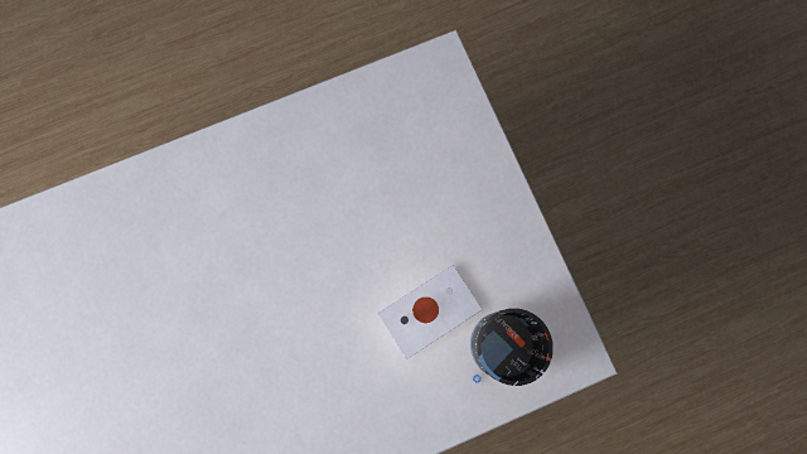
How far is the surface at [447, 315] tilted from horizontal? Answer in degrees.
about 0°
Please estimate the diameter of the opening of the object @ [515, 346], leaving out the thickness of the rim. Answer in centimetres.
about 8.1 centimetres
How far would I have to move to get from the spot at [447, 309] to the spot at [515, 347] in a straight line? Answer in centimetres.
about 10.3 centimetres
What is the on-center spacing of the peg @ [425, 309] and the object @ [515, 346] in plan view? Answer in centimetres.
about 11.3 centimetres
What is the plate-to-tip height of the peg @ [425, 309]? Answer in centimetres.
about 1.2 centimetres
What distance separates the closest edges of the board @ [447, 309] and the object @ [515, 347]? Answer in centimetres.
about 1.0 centimetres
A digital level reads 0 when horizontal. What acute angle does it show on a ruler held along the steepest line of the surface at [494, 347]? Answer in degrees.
about 0°
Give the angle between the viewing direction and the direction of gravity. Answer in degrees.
about 10°
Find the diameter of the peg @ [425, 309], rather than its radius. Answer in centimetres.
about 3.4 centimetres
